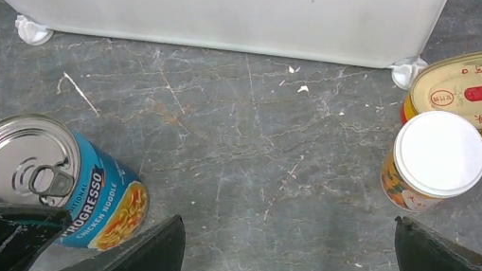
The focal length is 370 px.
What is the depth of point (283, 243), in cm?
33.1
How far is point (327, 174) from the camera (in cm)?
34.6
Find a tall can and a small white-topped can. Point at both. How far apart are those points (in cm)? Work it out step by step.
Tall can: at (43, 163), depth ≈ 24.7 cm
Small white-topped can: at (437, 160), depth ≈ 26.8 cm
Difference across the image ≈ 27.3 cm
Depth difference = 26.8 - 24.7 = 2.1 cm
Distance = sqrt(difference across the image^2 + depth difference^2) = sqrt(27.3^2 + 2.1^2) = 27.4 cm
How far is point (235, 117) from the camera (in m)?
0.365
